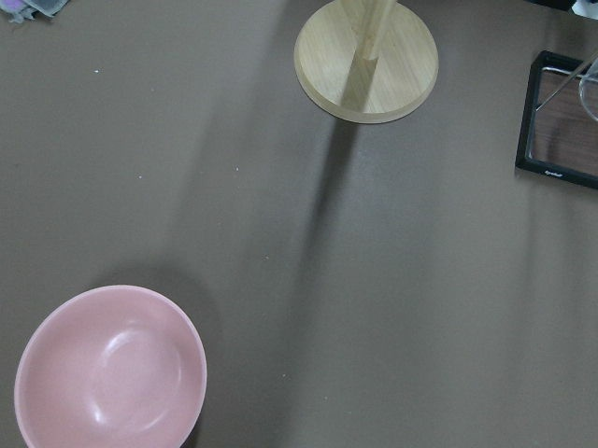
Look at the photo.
Input: Relative to the camera, is point (338, 79) nearer than point (350, 381)?
Output: no
Input: Depth of point (356, 343) from the viewer (cm)? Round it.
Output: 37
Input: Let me know the depth of point (77, 178). Report lengths in cm. Round it.
Output: 41
Input: depth of point (434, 105)
Report lengths in cm. Round it.
Output: 44
Input: What's the distance from my viewpoint to point (444, 167) (cm)? Round it.
Output: 43
Input: So how far away from us is point (566, 378) in this picture (cm)? Round it.
Output: 37
Input: What is the Euclidean distance between point (444, 167) and point (77, 178) (cm)? Round it.
Output: 35
Input: Now find how far point (350, 381) is from point (434, 105). Report lengths in cm. Round it.
Output: 28
